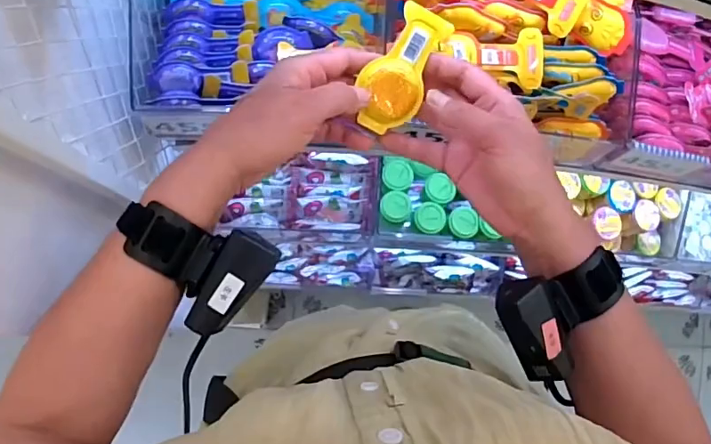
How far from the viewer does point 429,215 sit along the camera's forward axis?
67.7cm

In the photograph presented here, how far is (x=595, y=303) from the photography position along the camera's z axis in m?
0.323

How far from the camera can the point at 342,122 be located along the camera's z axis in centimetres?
38.3

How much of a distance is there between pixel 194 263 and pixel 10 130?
0.452 ft

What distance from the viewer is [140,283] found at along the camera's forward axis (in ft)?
0.976

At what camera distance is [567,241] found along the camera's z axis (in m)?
0.328

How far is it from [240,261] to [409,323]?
0.174 m

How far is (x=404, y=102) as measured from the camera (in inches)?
14.40

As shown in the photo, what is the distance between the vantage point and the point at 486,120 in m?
0.331

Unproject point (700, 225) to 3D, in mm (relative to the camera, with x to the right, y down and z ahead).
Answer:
(521, -13, 707)

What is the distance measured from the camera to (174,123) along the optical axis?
0.466m

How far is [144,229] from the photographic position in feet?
0.990

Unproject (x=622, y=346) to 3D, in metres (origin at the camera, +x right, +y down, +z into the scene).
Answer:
(0.176, 0.074, 0.320)

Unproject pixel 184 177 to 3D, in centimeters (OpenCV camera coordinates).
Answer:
(-10.0, -2.8, 31.3)
